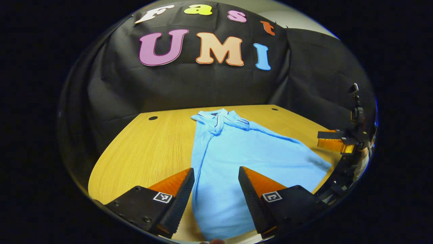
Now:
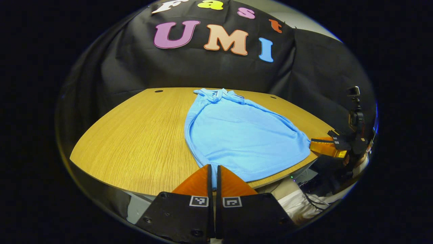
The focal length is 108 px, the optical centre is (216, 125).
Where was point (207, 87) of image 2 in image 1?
[204, 107]
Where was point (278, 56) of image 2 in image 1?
[274, 62]
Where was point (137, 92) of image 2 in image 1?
[131, 118]
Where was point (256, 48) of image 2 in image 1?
[252, 56]
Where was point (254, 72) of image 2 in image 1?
[252, 83]
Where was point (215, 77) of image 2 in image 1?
[212, 94]
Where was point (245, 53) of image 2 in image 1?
[241, 63]
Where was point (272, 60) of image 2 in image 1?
[269, 67]
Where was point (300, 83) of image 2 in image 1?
[300, 89]
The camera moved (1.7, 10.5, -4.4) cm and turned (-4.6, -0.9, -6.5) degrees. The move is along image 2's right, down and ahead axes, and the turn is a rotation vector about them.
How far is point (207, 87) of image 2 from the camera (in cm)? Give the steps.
Same point in image 1: (204, 107)
Lens distortion: too large to triangulate
Depth by eye ≈ 74.1 cm
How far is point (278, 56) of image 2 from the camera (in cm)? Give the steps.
Same point in image 1: (274, 62)
Lens distortion: too large to triangulate
Depth by eye ≈ 64.8 cm
